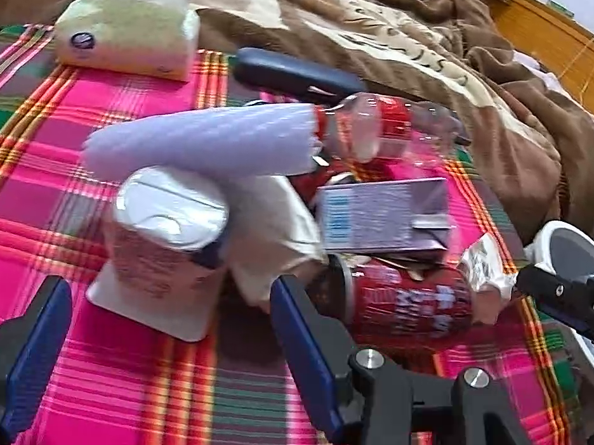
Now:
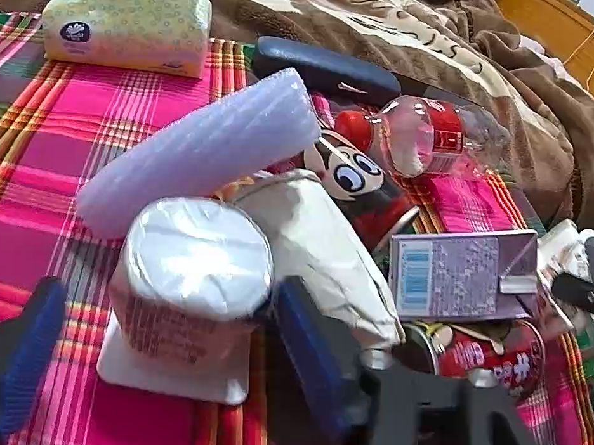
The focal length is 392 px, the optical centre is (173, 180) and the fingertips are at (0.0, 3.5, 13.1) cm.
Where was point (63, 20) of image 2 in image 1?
[72, 31]
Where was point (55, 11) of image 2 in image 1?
[65, 24]
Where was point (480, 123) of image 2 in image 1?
[432, 117]
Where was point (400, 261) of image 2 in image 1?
[325, 206]
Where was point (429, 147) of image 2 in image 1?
[377, 133]
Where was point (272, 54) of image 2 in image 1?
[251, 62]
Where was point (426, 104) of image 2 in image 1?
[377, 98]
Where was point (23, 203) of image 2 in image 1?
[36, 167]
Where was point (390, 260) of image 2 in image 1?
[318, 207]
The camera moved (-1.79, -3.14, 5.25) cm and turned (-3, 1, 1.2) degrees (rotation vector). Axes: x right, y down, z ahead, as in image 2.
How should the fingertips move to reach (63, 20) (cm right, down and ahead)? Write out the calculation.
In image 1: (72, 31)
Lens distortion: too large to triangulate
Estimated depth: about 27.7 cm
Right of the camera: about -8.5 cm
Down from the camera: about -12.4 cm
Offset = (right, down, depth) - fingertips = (-8.5, -12.4, 27.7) - (0.0, 3.5, 13.1) = (-8.5, -15.9, 14.6) cm
Would the fingertips close on that exact spot? no
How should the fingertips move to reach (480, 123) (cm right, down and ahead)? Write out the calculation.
In image 1: (432, 117)
Lens distortion: too large to triangulate
Estimated depth: about 22.1 cm
Right of the camera: about 22.6 cm
Down from the camera: about -4.2 cm
Offset = (right, down, depth) - fingertips = (22.6, -4.2, 22.1) - (0.0, 3.5, 13.1) = (22.6, -7.7, 9.0) cm
Would the fingertips close on that exact spot? no
